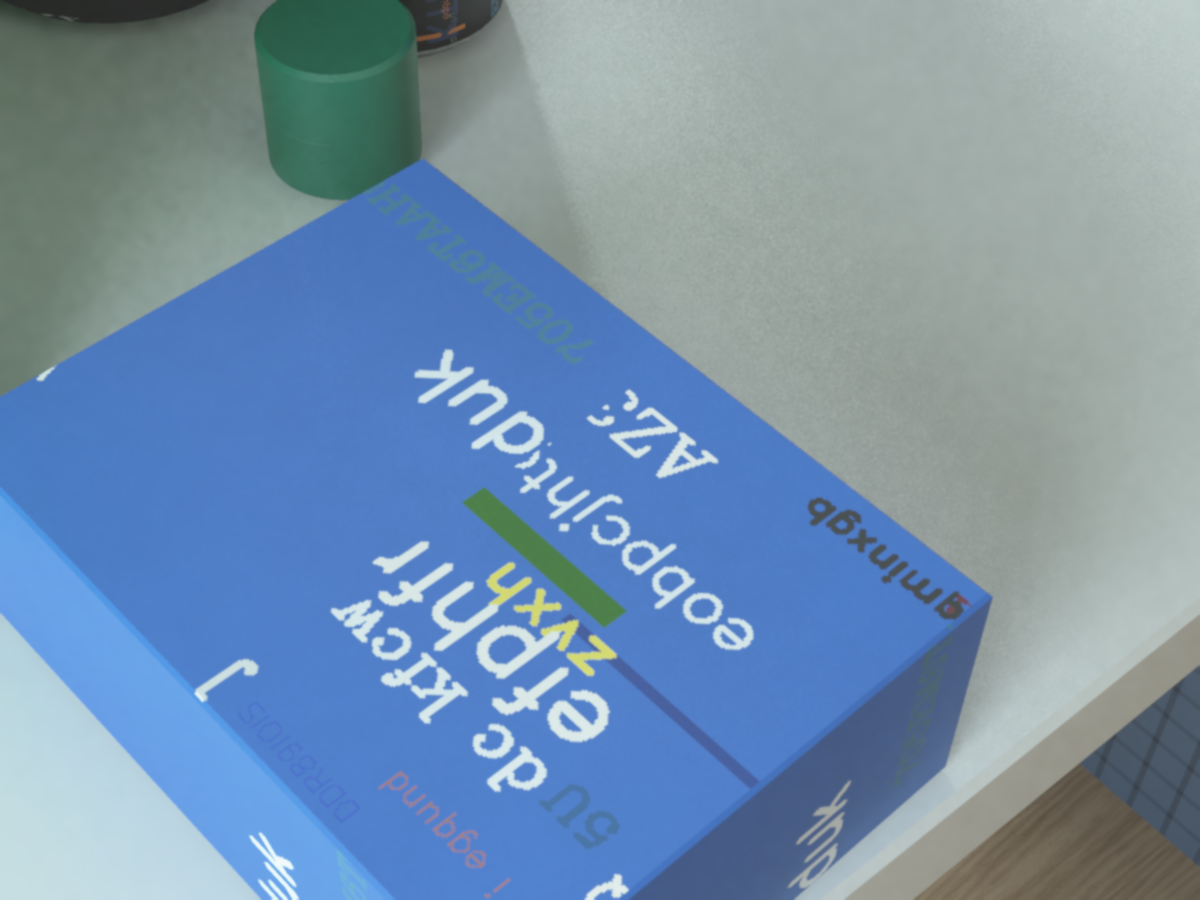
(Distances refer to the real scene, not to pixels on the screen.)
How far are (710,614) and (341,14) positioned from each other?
194 mm

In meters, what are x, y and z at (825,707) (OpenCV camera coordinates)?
(0.035, 0.040, 0.319)

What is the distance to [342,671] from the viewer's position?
0.32 meters

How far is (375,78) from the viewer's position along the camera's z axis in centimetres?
44.8

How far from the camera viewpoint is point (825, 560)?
33.8cm

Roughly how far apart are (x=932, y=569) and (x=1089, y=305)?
0.457 feet

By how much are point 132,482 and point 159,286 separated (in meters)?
0.12

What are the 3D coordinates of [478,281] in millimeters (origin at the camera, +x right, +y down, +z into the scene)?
(-23, -31, 380)

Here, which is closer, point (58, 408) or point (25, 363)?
point (58, 408)

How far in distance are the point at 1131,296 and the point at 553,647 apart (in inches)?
7.64

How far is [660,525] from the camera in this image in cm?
34.2

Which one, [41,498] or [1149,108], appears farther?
[1149,108]

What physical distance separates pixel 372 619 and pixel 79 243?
0.562 feet

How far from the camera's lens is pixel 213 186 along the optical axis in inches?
18.66

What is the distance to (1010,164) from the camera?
0.49 m

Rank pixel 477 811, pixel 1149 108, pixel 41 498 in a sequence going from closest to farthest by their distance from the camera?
pixel 477 811, pixel 41 498, pixel 1149 108

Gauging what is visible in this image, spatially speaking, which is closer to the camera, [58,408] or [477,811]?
[477,811]

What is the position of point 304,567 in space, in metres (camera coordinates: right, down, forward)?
(-0.048, 0.019, 0.335)

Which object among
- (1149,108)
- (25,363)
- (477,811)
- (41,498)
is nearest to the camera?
(477,811)

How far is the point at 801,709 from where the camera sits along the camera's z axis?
0.32 metres

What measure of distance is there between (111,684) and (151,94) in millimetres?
191

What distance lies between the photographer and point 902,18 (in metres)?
0.52

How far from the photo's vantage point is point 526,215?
18.51 inches
